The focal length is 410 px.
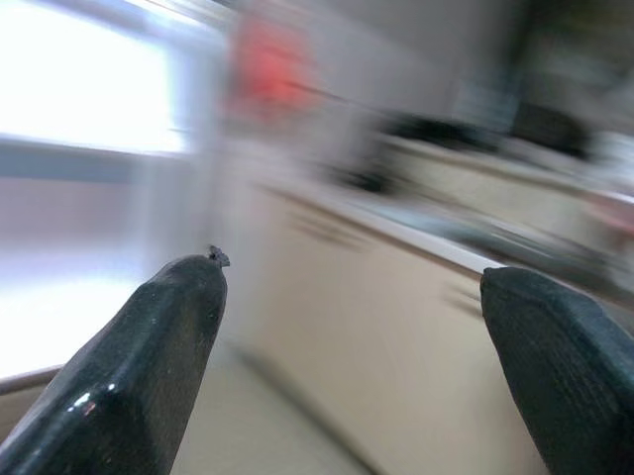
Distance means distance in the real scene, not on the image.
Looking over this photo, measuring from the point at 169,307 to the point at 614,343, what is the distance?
7.1 cm

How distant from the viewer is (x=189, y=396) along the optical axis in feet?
0.250

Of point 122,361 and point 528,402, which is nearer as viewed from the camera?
point 122,361

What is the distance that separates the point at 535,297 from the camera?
2.97 inches

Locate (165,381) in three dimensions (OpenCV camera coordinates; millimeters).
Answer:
(-25, 24, 66)

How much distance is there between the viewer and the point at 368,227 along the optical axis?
945mm

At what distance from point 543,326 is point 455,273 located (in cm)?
80.9

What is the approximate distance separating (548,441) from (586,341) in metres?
0.021

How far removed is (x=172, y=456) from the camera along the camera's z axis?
0.237ft

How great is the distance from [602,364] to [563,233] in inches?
40.17

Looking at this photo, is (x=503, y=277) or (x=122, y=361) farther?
(x=503, y=277)

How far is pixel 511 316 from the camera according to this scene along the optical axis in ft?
0.272

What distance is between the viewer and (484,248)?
34.78 inches

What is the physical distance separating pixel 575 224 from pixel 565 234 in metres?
0.031

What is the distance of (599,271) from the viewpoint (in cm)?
85.8

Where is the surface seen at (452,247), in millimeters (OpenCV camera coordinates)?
(276, 22, 847)

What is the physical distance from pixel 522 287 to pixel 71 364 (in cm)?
7.9

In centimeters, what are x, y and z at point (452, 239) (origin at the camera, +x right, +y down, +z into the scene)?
(28.8, 0.5, 88.2)

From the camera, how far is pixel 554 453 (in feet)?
0.229

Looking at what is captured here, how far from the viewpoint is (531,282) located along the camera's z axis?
3.05 inches
